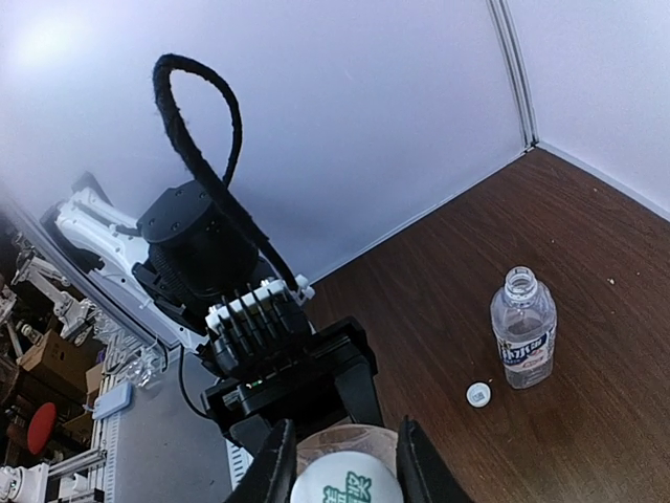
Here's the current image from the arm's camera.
For this photo, is the spot at (519,180) or the spot at (220,127) closer to the camera? The spot at (220,127)
Say the depth of the spot at (595,37). 401 mm
ok so the spot at (404,349) and the spot at (198,372), which one is further away from the camera in this shot The spot at (198,372)
Let me know whether the spot at (439,209) is farther from the camera than 500 mm. Yes
Where along the depth axis is the spot at (152,31), counting from the camera? 428 mm
